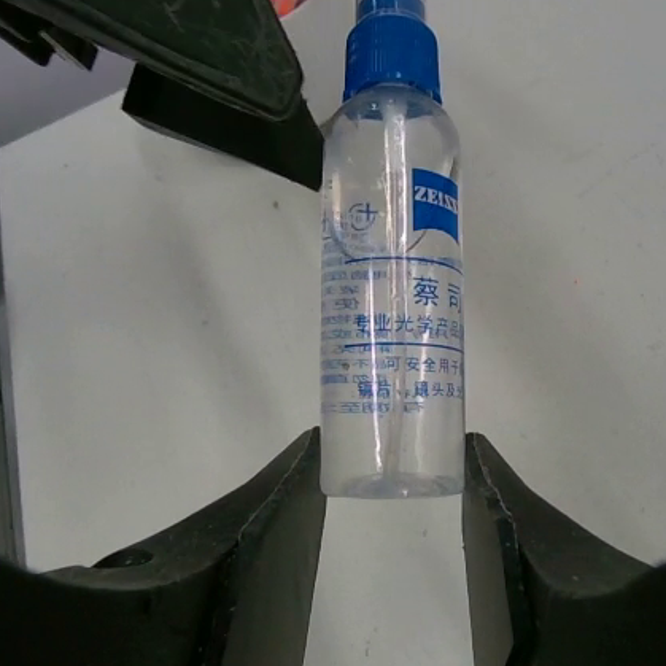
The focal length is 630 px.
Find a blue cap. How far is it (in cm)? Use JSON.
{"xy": [391, 43], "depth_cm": 14.1}
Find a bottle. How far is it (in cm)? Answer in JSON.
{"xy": [391, 371], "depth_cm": 12.5}
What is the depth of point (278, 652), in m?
0.09
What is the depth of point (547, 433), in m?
0.31
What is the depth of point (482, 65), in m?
0.48
